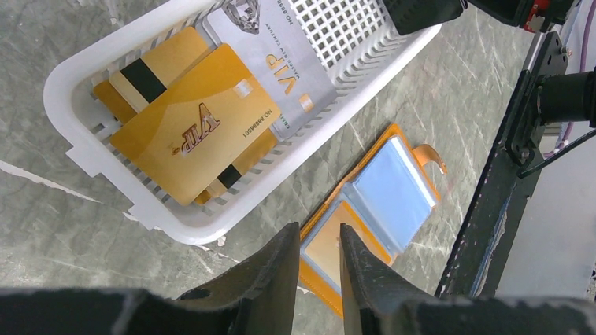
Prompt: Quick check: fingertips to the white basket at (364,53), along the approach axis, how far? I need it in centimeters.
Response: 18.5

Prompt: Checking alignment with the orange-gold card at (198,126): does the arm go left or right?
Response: left

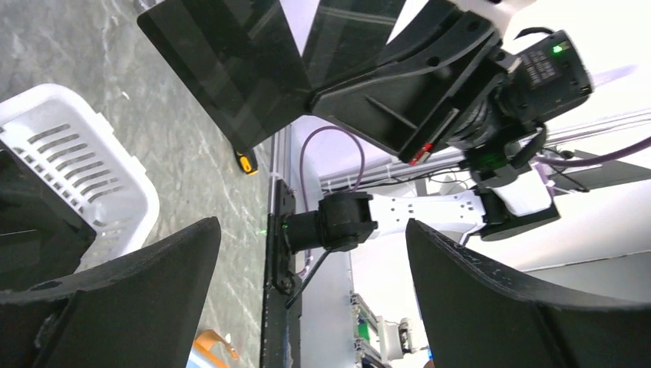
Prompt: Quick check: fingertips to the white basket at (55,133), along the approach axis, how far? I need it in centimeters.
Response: 7.5

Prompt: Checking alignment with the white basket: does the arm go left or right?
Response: left

